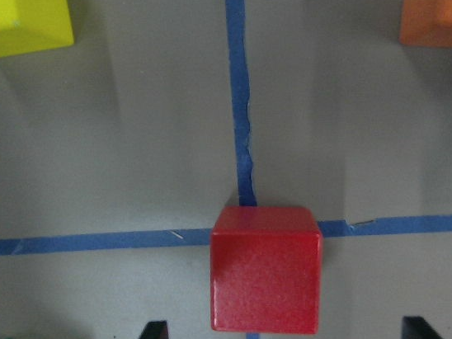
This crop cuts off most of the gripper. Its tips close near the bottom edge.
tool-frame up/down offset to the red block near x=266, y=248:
3 centimeters up.
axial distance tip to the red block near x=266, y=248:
1 centimeter.
